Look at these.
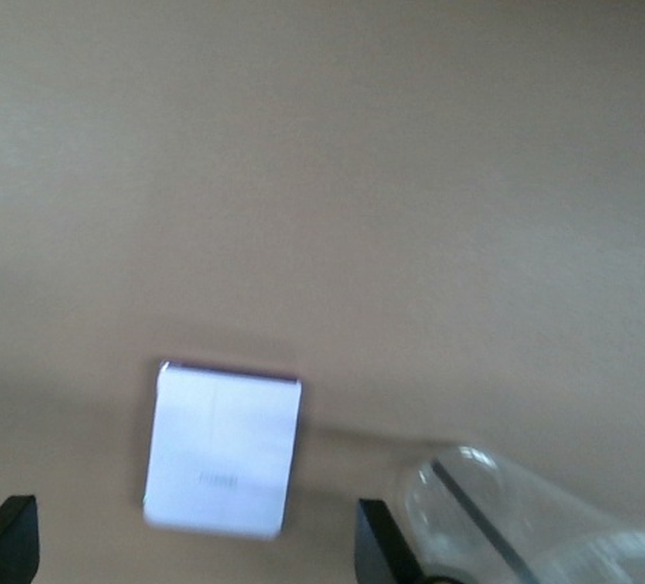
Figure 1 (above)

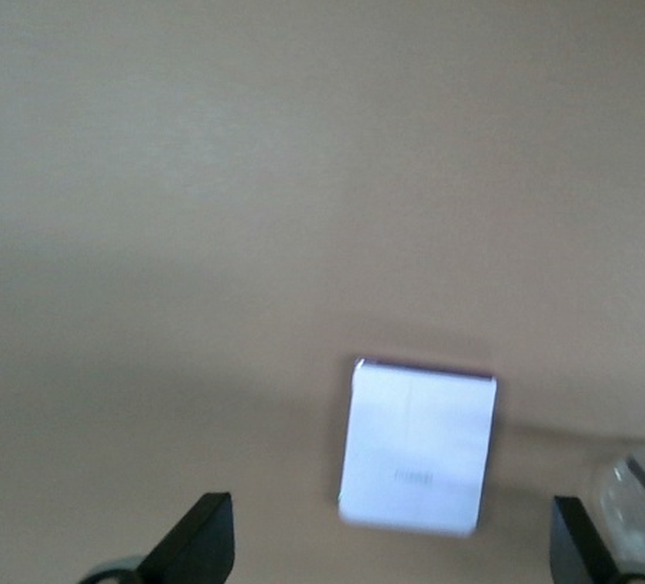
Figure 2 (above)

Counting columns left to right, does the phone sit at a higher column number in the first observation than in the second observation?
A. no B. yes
A.
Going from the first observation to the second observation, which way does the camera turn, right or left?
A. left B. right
A.
